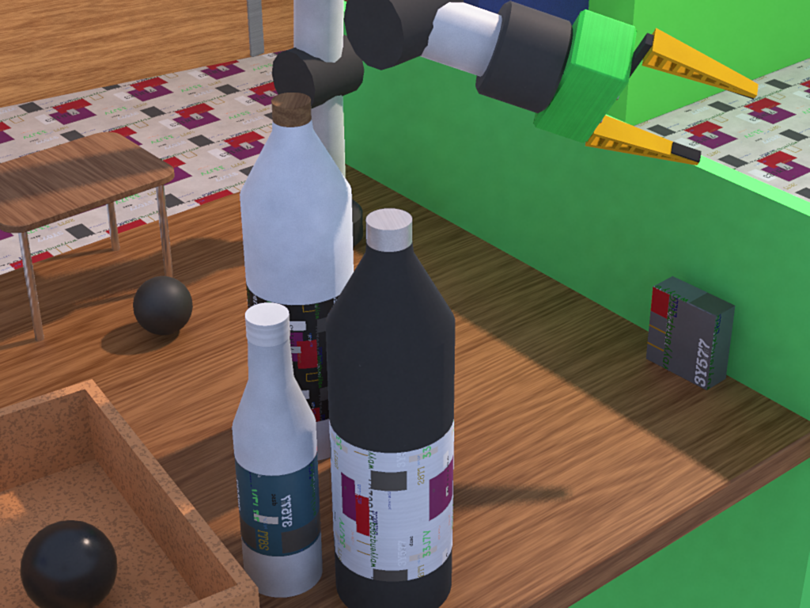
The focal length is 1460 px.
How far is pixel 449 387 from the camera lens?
0.996 metres

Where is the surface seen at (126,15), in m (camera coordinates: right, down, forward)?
(-0.652, -0.676, 3.431)

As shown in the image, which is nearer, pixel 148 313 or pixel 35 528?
pixel 35 528

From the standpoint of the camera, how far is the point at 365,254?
3.149 ft

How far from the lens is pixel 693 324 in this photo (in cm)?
130.8

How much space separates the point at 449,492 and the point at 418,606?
0.306 feet

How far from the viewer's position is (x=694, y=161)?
3.919 feet

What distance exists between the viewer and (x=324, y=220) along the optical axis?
3.702 ft

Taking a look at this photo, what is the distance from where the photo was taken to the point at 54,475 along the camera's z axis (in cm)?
122.1

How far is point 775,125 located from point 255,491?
2.472 meters

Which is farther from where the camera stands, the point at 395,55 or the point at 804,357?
the point at 804,357

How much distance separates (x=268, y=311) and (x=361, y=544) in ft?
0.594

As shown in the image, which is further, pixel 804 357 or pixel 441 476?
pixel 804 357

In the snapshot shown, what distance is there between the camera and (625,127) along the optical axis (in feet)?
3.908

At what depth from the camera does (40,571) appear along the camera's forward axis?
1.039m

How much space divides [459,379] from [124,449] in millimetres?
335

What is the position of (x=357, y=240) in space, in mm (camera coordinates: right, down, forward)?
(-51, -68, 1554)
